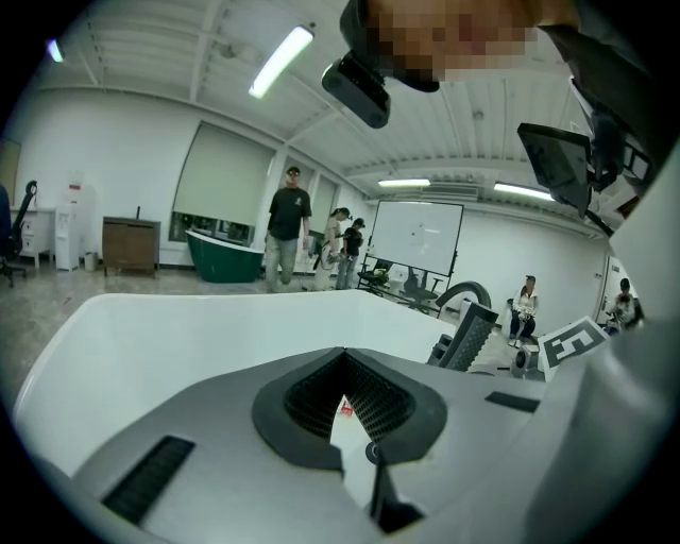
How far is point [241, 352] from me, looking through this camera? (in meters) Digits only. 0.59
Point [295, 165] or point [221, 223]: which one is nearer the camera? point [221, 223]
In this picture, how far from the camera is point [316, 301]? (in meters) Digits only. 0.83
